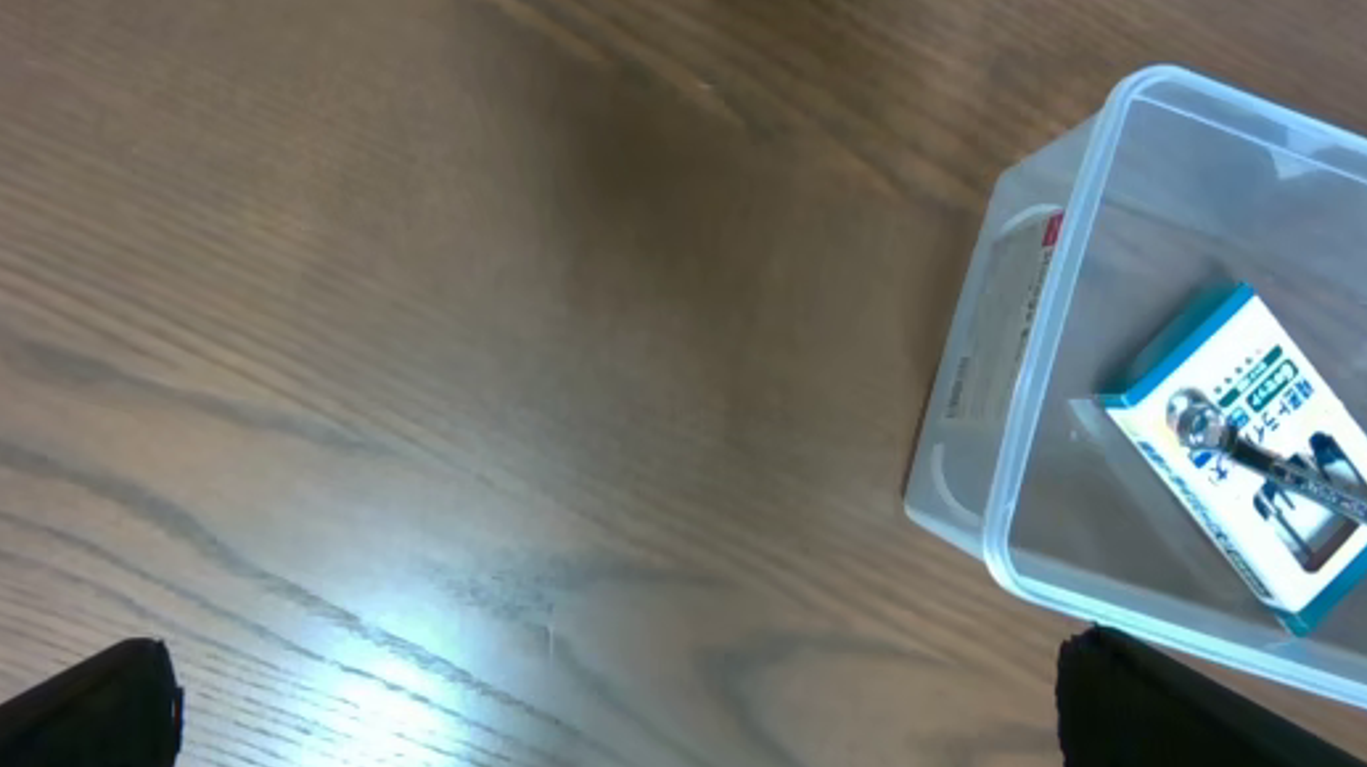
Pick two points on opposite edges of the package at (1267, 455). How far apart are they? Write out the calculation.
Actual size ~ 7.6 cm
Endpoints: (1194, 515), (1335, 400)
Size in the image = sqrt((1335 - 1194)**2 + (515 - 400)**2) = 182 px
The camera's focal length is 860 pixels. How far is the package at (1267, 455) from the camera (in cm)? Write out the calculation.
Distance from the camera = focal length * actual size / size in the image = 860 * 7.6 / 182 = 35.9 cm
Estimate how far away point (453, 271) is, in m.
0.351
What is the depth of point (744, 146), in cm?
36.9
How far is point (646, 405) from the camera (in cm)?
36.0
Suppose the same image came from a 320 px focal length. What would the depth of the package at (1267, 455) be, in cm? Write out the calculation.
Distance from the camera = focal length * actual size / size in the image = 320 * 7.6 / 182 = 13.4 cm
